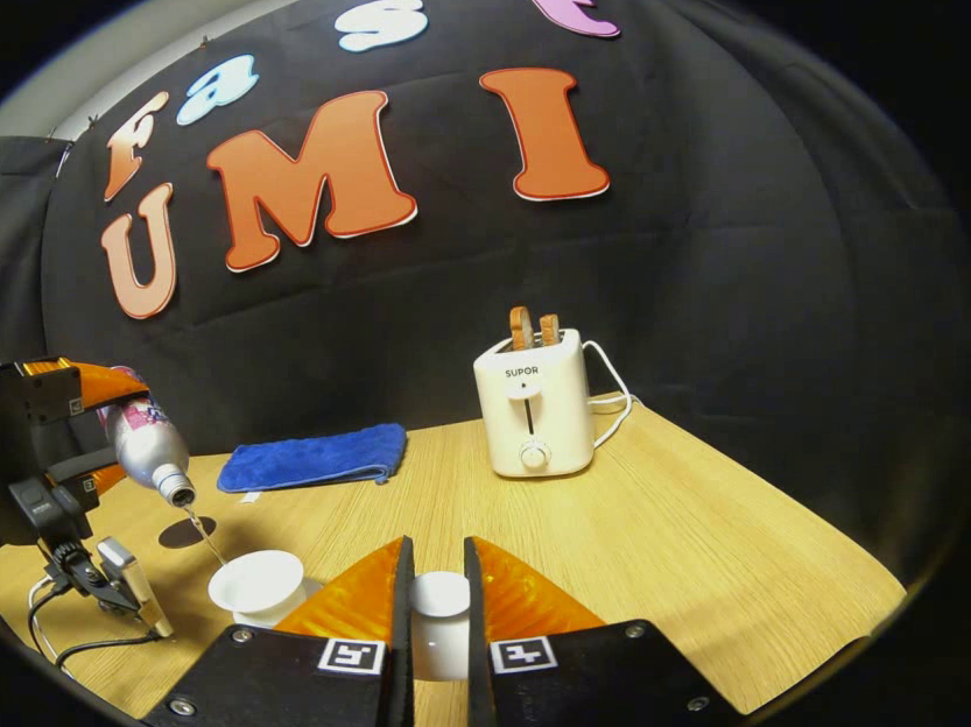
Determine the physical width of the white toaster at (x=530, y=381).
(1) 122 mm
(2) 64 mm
1
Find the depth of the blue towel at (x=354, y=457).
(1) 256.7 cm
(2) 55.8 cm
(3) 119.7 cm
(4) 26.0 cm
2
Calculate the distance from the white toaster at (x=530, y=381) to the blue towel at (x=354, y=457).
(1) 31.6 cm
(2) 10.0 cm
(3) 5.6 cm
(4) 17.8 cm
1
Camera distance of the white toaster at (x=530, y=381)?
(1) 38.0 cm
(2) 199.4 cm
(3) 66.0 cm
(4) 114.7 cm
1
